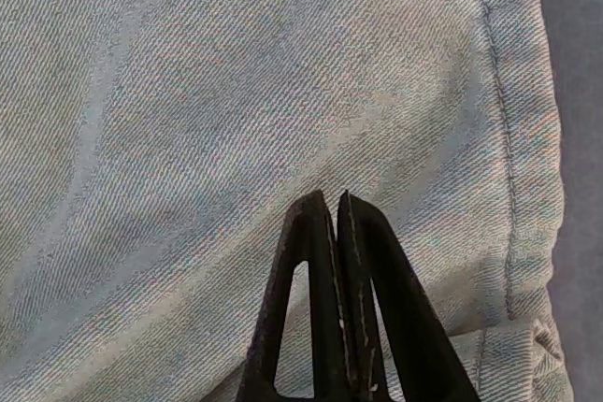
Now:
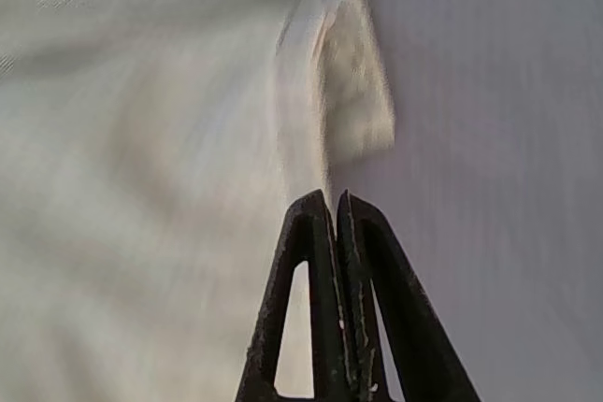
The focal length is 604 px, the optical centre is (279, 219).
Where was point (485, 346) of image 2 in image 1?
out of view
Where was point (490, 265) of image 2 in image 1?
out of view
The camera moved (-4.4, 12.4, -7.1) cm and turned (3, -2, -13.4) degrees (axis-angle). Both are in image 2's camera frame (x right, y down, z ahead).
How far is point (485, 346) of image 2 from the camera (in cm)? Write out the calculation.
Match in image 1: out of view, so can't triangulate
Estimated depth ~ 30.1 cm
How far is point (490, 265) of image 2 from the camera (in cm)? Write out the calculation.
Match in image 1: out of view, so can't triangulate
Estimated depth ~ 29.3 cm
